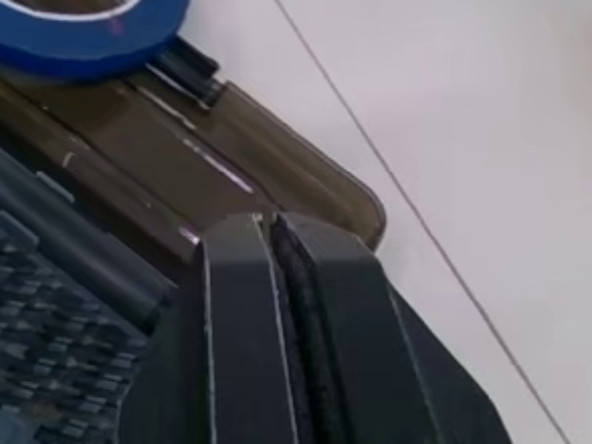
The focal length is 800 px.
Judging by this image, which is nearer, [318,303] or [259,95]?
[318,303]

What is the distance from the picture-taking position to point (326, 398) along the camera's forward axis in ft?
0.216

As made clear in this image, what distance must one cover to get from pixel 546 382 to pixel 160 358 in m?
0.298

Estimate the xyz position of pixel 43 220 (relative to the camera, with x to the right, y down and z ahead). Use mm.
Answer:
(-74, 0, 226)

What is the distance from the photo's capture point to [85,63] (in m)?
0.268

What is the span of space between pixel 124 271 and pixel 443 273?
15.7 cm

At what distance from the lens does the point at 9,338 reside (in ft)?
0.686

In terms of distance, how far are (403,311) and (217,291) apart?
0.017 m

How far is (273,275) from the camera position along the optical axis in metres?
0.079

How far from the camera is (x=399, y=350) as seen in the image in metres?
0.070

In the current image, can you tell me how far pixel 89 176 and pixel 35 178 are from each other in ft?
0.093

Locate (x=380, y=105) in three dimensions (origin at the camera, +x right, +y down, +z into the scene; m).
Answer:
(0.038, -0.054, 0.383)

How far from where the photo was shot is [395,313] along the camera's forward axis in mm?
74

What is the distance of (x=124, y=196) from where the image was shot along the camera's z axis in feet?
0.865

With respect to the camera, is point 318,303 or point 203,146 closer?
point 318,303

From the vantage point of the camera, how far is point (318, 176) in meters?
0.315

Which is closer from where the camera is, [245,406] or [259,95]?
[245,406]

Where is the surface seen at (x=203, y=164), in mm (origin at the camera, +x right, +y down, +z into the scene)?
(-35, -21, 293)

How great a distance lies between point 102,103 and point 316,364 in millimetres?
231

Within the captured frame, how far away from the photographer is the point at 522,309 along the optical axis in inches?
14.07

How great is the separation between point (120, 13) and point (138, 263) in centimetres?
10.1
